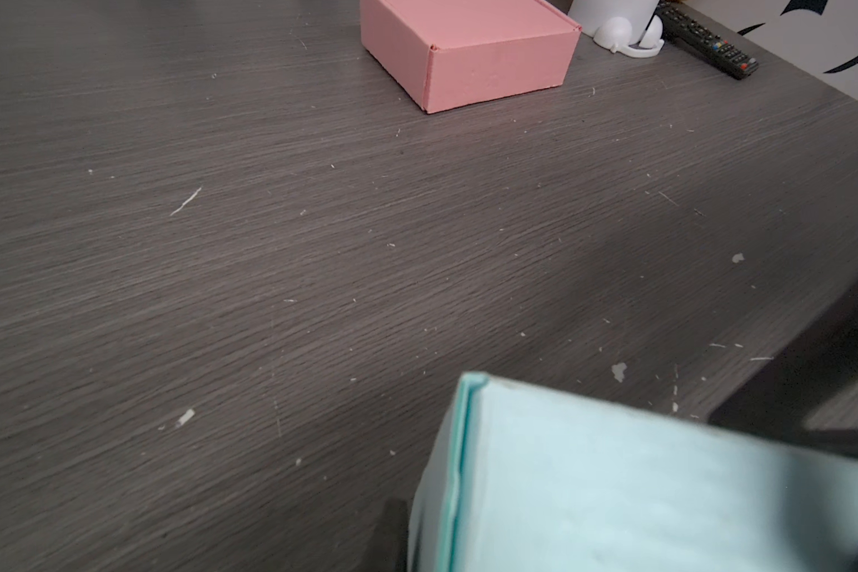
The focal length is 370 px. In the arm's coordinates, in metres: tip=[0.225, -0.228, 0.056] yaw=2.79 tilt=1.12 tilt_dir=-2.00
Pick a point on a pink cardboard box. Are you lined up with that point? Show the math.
Pink cardboard box: pixel (467, 48)
Going straight down, the gripper lands at: (400, 546)
Gap right in the image ≈ 0.035 m
Gap up in the image ≈ 0.277 m
Image right, in the arm's axes = (cos(yaw), sin(yaw)) = (cos(2.79), sin(2.79)) = (-0.939, 0.344)
Image up, in the arm's axes = (-sin(yaw), cos(yaw)) = (-0.344, -0.939)
Move = gap right * image right + gap up * image up = 0.035 * (-0.939, 0.344) + 0.277 * (-0.344, -0.939) = (-0.128, -0.248) m
Target = tip + move = (0.225, -0.228) + (-0.128, -0.248) = (0.097, -0.476) m
Length of the move = sqrt((-0.128)^2 + (-0.248)^2) = 0.279 m
Lined up (within 0.02 m)? 0.279 >= 0.02, so no
